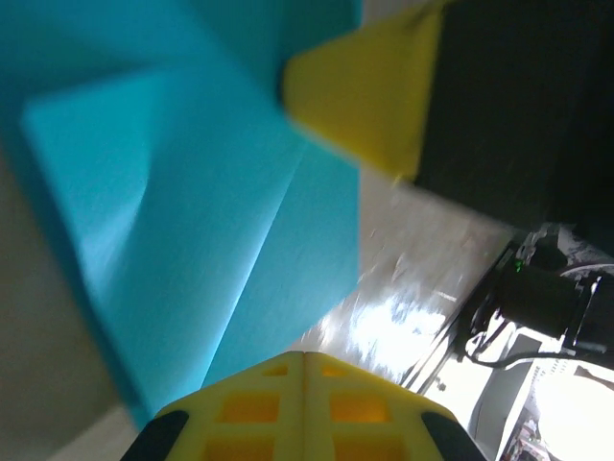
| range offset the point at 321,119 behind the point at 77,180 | 2.0 cm. |
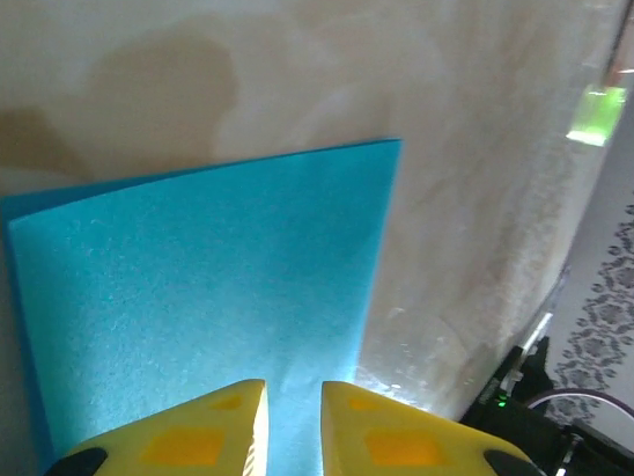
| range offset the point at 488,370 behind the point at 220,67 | 35.6 cm. |
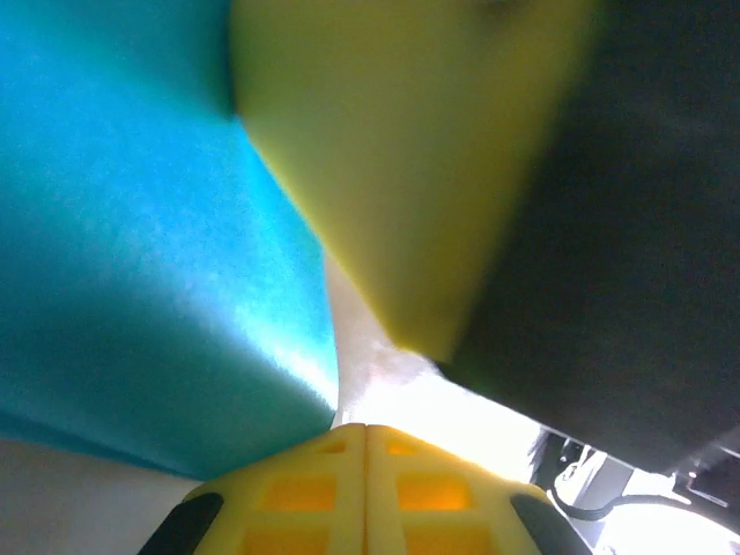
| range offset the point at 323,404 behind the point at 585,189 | 6.3 cm. |
